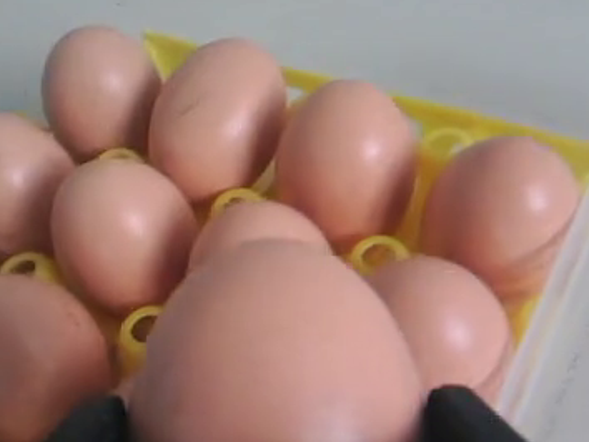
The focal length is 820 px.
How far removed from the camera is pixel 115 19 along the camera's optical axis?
1.335 feet

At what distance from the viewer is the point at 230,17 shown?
1.293 ft

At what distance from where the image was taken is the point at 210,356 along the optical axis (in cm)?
10.6

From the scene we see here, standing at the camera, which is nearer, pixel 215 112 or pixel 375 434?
pixel 375 434

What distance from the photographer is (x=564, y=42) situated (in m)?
0.348

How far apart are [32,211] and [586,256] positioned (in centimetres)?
16.6

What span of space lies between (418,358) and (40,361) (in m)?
0.094

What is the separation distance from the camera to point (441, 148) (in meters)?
0.254

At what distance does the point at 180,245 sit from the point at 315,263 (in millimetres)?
126

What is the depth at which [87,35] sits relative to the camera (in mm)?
274

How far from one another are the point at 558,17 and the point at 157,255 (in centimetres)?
22.1

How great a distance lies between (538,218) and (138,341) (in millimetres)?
112

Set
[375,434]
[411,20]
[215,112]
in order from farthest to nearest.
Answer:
1. [411,20]
2. [215,112]
3. [375,434]

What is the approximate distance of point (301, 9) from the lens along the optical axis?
0.389m

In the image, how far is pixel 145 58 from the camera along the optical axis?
0.924 ft

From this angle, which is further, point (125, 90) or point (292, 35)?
point (292, 35)

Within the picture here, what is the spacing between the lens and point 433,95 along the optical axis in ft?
1.113

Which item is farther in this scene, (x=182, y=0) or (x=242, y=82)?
(x=182, y=0)

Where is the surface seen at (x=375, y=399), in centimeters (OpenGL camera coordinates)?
(1.0, -2.3, -10.5)

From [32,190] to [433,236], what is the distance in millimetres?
122

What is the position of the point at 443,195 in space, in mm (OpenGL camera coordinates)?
(40, 7, -224)

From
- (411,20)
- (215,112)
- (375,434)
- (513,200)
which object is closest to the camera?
(375,434)

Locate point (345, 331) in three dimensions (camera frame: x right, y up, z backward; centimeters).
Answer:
(0.7, -1.5, -10.8)
